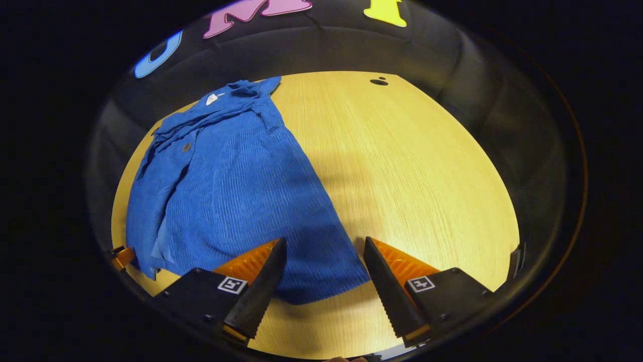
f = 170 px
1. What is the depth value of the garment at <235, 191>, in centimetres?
17.0
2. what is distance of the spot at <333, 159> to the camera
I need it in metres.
0.198
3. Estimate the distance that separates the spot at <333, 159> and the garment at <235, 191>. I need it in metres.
0.127
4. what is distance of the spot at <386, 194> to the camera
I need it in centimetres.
16.7
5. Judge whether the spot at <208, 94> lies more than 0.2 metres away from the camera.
Yes
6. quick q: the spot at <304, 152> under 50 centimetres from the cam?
Yes
